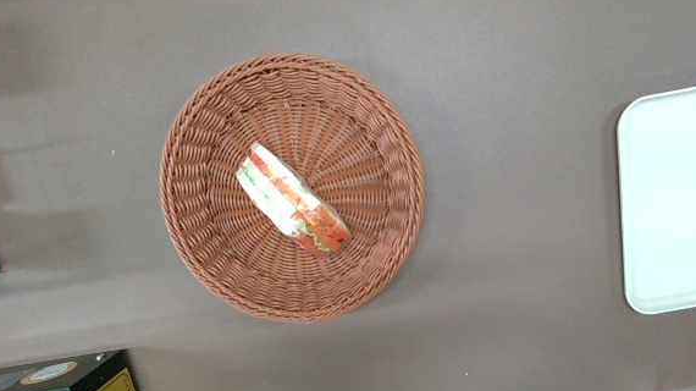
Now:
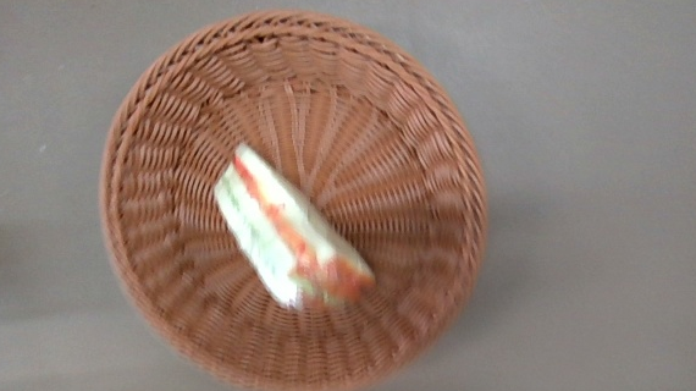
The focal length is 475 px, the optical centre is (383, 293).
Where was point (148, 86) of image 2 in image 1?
[193, 103]
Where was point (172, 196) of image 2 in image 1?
[205, 181]
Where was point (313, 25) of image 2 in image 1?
[301, 61]
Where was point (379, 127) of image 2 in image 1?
[349, 128]
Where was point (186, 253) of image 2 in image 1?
[215, 222]
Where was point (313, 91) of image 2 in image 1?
[303, 105]
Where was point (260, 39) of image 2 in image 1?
[267, 71]
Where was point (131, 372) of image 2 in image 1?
[172, 318]
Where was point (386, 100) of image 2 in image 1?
[353, 109]
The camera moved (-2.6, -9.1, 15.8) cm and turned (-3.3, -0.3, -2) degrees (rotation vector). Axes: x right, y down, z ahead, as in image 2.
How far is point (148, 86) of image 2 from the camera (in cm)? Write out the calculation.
In image 1: (193, 103)
Lens distortion: small
Corrected for the turn = (193, 103) rotated by (3.3, 0.3, 2) degrees = (198, 64)
Shift in x = 198 - 148 = 50 px
Pixels from centre = 198 - 383 = -185 px
Depth = (focal length * move right - pixels from centre * move ahead) / shift = (475 * (-2.6) - (-185) * 15.8) / 50 = (-1235 - (-2923)) / 50 = 1688 / 50 = 33.8 cm
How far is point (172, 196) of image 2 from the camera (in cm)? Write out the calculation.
In image 1: (205, 181)
Lens distortion: small
Corrected for the turn = (205, 181) rotated by (3.3, 0.3, 2) degrees = (210, 146)
Shift in y = 146 - 196 = -50 px
Pixels from centre = 146 - 293 = -147 px
Depth = (focal length * move down - pixels from centre * move ahead) / shift = (475 * (-9.1) - (-147) * 15.8) / (-50) = (-4322.5 - (-2322.6)) / (-50) = -1999.9 / (-50) = 40.0 cm
